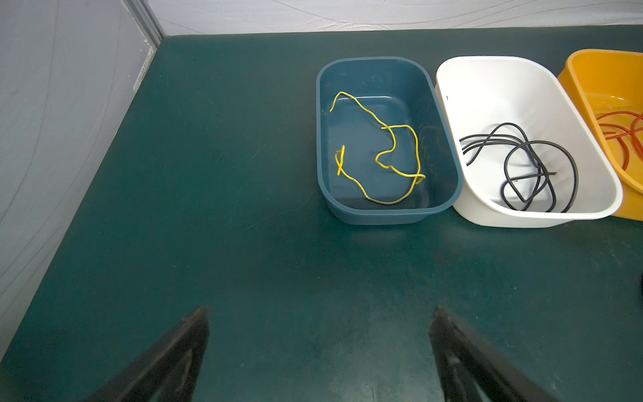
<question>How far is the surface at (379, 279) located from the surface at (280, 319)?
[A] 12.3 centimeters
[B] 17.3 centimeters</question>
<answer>[A] 12.3 centimeters</answer>
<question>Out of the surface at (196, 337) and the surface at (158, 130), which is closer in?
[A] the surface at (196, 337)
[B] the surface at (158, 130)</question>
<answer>[A] the surface at (196, 337)</answer>
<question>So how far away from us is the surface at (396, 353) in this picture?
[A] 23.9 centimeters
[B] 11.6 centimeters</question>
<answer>[A] 23.9 centimeters</answer>
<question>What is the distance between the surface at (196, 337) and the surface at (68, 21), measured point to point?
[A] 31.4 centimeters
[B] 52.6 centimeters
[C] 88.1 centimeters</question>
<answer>[B] 52.6 centimeters</answer>
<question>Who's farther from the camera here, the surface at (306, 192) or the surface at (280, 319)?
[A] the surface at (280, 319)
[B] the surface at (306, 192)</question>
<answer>[B] the surface at (306, 192)</answer>
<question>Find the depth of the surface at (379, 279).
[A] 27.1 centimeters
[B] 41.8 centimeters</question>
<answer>[A] 27.1 centimeters</answer>
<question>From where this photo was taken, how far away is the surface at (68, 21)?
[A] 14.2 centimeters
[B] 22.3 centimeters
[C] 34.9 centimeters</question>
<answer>[C] 34.9 centimeters</answer>
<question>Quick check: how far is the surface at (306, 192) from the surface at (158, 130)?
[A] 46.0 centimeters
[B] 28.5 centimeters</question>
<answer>[B] 28.5 centimeters</answer>
